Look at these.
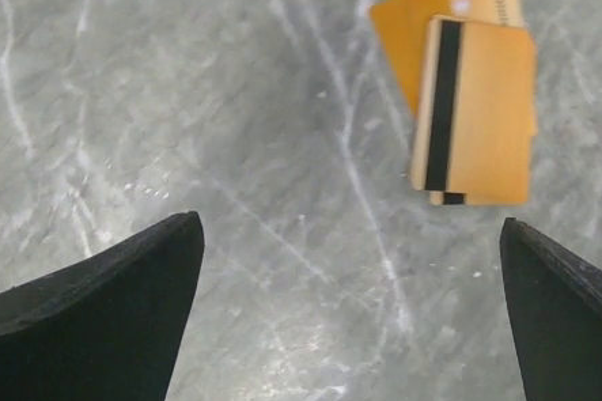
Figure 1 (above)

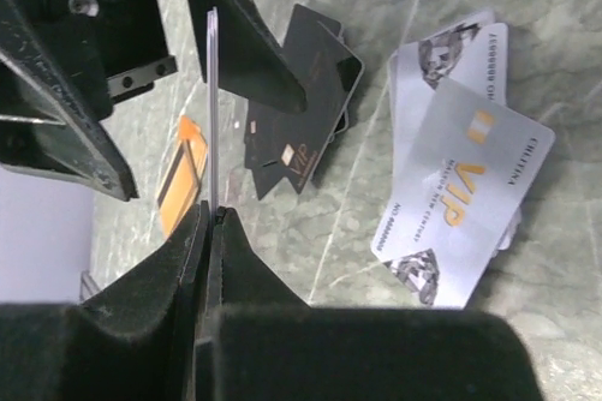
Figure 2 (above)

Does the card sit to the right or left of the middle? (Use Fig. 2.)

right

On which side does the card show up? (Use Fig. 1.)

right

